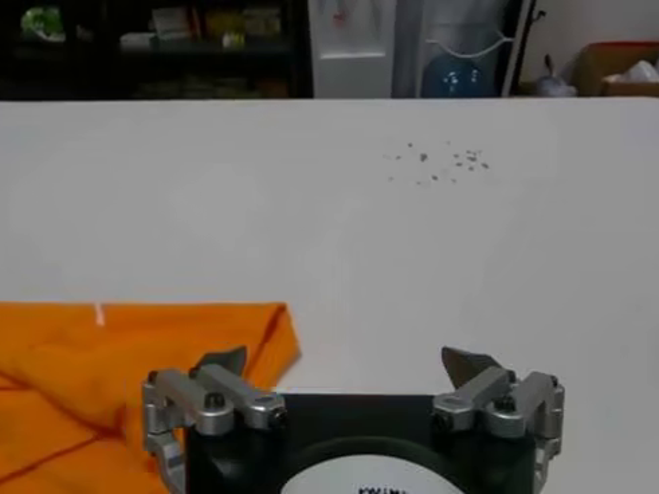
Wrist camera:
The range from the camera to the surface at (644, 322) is 0.349 m.
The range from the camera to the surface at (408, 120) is 0.585 m.
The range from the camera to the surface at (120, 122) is 0.614 m.
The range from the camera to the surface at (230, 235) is 0.439 m.
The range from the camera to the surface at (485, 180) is 0.486 m.
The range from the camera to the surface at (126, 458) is 0.286 m.
